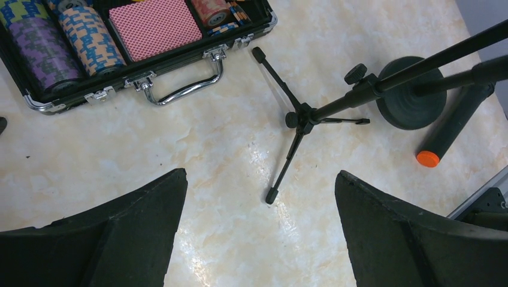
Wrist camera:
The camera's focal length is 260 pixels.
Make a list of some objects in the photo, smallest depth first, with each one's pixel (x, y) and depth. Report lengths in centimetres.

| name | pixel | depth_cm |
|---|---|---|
| purple poker chip | [47, 54] | 24.5 |
| black poker chip case | [61, 56] | 25.1 |
| black tripod stand | [410, 92] | 37.4 |
| black round-base stand | [405, 110] | 37.6 |
| black cylinder with orange end | [470, 97] | 47.7 |

